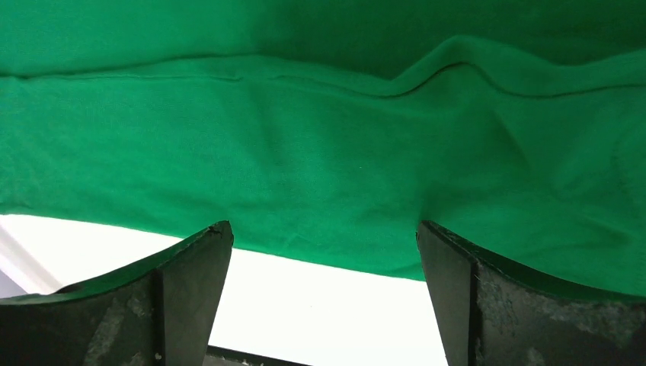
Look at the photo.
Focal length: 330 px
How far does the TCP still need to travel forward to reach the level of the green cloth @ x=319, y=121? Estimated 3.9 cm.
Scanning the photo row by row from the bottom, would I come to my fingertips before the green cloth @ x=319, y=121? Yes.
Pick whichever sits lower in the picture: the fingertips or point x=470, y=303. In the picture, point x=470, y=303 appears lower than the fingertips.
